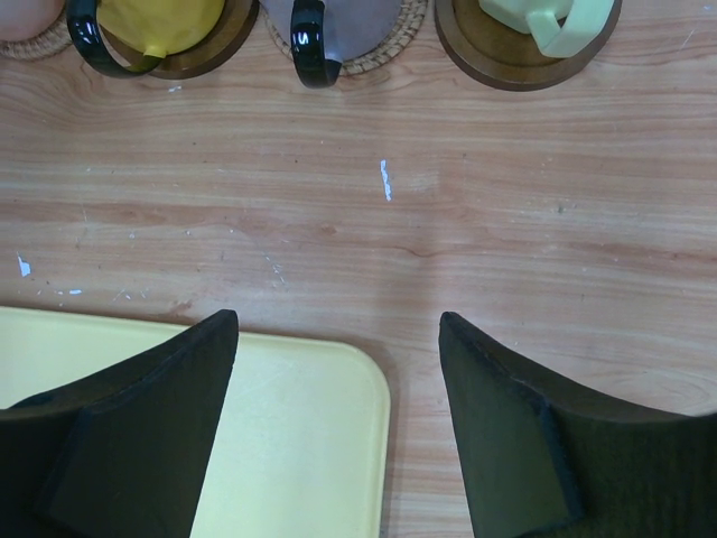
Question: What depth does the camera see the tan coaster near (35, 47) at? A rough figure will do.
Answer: 298 millimeters

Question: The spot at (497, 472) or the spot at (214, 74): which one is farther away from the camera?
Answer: the spot at (214, 74)

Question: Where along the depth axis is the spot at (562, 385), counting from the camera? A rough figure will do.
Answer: 86 millimeters

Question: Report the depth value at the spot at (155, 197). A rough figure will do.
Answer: 289 millimeters

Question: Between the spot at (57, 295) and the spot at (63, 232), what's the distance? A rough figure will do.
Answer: 43 millimeters

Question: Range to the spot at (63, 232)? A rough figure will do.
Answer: 294 millimeters

